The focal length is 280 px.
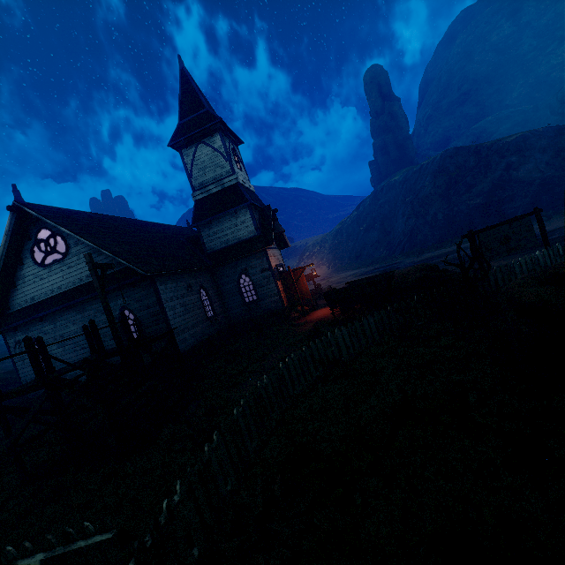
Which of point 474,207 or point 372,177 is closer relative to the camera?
point 474,207

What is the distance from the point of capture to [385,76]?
222ft

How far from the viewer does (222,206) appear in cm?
1827

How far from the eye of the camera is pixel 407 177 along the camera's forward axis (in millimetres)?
52062

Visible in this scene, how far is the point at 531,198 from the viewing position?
2933 centimetres

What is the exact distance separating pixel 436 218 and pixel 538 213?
28.9 meters

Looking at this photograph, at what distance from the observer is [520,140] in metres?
32.8

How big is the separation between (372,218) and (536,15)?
84.7 meters

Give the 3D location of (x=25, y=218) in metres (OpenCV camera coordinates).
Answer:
(-12.70, -3.16, 13.95)

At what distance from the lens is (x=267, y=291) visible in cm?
1827

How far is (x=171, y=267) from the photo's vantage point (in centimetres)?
1426

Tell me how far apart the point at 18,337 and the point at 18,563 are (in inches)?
644

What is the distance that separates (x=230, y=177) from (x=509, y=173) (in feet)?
107

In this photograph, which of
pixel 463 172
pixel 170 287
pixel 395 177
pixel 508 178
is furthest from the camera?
pixel 395 177

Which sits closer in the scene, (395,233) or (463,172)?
(463,172)

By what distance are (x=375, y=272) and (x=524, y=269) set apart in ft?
67.5

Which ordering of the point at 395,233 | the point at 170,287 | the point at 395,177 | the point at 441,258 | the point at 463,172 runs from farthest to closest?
the point at 395,177
the point at 395,233
the point at 463,172
the point at 441,258
the point at 170,287

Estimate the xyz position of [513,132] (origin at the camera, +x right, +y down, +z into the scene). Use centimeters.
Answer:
(5095, -3302, 6234)

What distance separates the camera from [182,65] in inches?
778

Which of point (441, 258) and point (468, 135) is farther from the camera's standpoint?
point (468, 135)

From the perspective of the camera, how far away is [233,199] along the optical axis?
18.1m

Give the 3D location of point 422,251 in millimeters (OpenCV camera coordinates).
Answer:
(17491, -3917, 35312)

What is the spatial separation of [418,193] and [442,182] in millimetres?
4141
